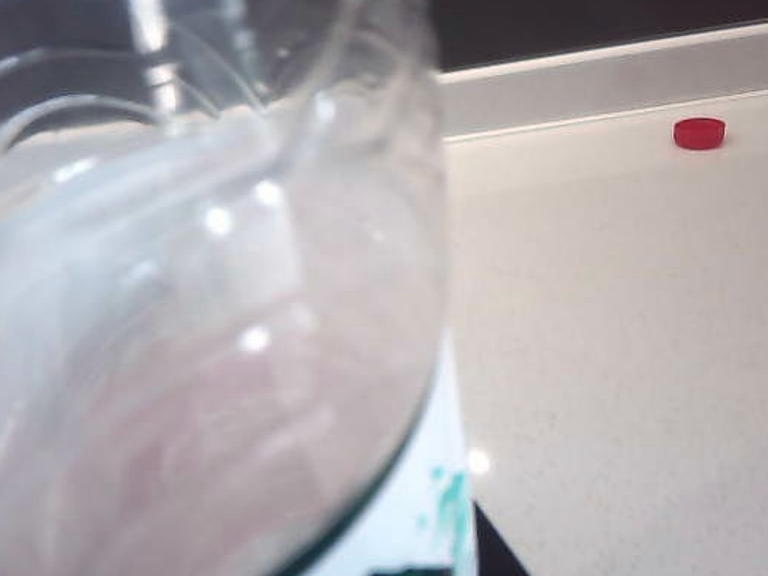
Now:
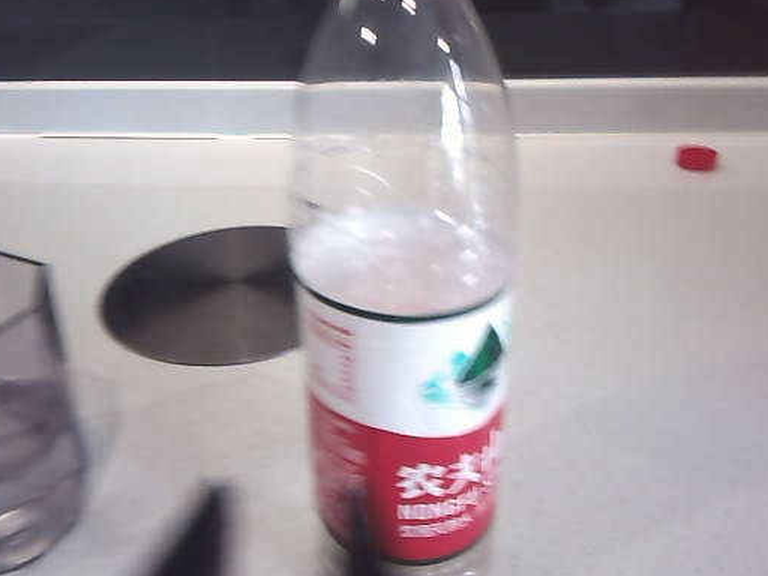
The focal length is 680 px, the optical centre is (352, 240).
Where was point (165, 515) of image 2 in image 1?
out of view
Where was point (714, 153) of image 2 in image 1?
[718, 123]
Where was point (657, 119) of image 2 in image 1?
[643, 91]
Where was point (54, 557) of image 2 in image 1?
out of view
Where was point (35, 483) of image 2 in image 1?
out of view
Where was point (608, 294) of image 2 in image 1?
[620, 348]
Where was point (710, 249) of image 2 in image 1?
[740, 258]
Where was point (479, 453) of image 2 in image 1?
out of view
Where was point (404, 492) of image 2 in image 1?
out of view
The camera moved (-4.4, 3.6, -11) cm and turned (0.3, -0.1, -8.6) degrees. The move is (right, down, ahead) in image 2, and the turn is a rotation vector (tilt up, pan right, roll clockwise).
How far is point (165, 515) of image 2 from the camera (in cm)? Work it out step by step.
Match in image 1: out of view, so can't triangulate
Depth by eye ≈ 28.3 cm
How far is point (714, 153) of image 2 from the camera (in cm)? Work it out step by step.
Match in image 1: (718, 123)
Lens distortion: small
Corrected for the turn = (718, 123) rotated by (-0.3, 0.1, 8.6) degrees = (732, 183)
Disparity in y = 183 - 153 = 30 px
Pixels from centre = 183 - 240 = -57 px
Depth = (focal length × move down - pixels from centre × move ahead) / disparity = (680 × 3.6 - (-57) × (-11)) / 30 = (2448 - 627) / 30 = 1821 / 30 = 60.7 cm
